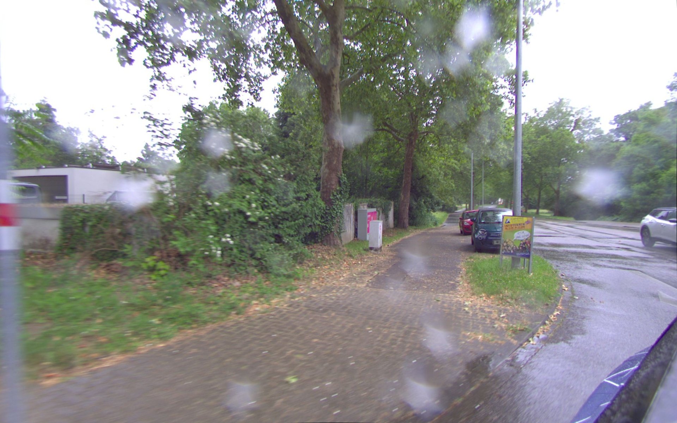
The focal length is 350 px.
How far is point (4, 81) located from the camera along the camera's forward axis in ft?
4.90

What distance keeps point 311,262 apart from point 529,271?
4808 millimetres

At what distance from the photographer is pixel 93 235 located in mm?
5970

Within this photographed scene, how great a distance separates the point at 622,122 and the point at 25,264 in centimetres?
8386

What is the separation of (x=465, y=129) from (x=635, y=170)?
92.9 feet

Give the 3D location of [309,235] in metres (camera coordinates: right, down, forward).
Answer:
(-0.76, 0.84, 10.93)

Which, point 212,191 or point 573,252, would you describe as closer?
point 212,191

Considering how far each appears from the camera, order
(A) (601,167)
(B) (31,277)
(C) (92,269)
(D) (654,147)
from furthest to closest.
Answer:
1. (A) (601,167)
2. (D) (654,147)
3. (C) (92,269)
4. (B) (31,277)

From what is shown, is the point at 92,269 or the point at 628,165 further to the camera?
the point at 628,165

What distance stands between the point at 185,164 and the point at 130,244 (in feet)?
5.47

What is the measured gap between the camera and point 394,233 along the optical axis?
886 inches

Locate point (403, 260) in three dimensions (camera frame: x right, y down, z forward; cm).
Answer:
(192, 142, 968)

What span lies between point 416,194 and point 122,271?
106 ft

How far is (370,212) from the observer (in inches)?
703

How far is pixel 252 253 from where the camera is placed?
733 centimetres

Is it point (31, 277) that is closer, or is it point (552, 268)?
point (31, 277)

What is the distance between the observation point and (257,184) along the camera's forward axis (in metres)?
7.05

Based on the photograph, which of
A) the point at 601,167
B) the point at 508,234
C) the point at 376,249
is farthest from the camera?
the point at 601,167

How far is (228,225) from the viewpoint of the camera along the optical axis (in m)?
6.06

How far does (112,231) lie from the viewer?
5873 millimetres

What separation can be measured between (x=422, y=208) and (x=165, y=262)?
38.2 metres

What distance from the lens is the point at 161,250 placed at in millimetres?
5695

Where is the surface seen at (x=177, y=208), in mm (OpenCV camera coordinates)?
(-2905, 10, 6521)
